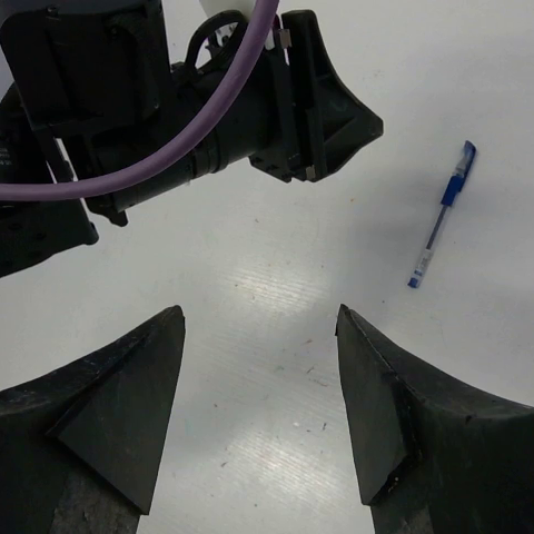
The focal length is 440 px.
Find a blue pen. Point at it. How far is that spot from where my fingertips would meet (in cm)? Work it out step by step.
Where the fingertips would meet: at (257, 319), depth ≈ 14.9 cm
Blue pen: at (463, 167), depth ≈ 41.5 cm
Ahead = object depth - fingertip depth = 41.5 - 14.9 = 26.6 cm
Right of the fingertips ≈ 18.6 cm
Down from the fingertips ≈ -11.1 cm
Distance = sqrt(ahead^2 + right^2 + down^2) = sqrt(26.6^2 + 18.6^2 + (-11.1)^2) = 34.3 cm
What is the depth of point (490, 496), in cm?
4.8
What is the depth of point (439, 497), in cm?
6.0
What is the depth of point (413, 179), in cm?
43.4
